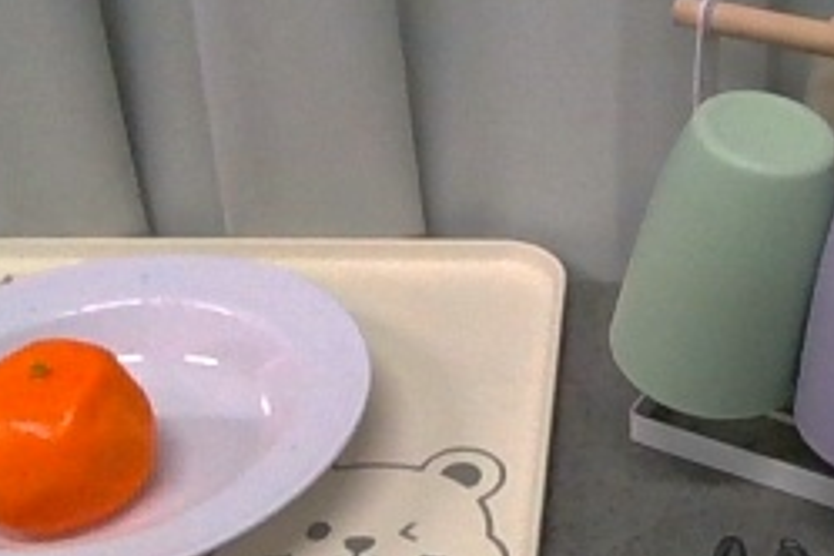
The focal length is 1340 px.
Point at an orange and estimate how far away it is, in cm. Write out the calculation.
Pixel: (58, 427)
Opposite edges: (5, 361), (101, 521)
Size in the image = √((101 − 5)² + (521 − 361)²) = 187 px
Real size ≈ 7.2 cm
Depth = focal length × real size / size in the image = 1340 × 7.2 / 187 = 51.6 cm
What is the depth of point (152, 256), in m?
0.70
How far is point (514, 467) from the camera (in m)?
0.56
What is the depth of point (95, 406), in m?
0.51
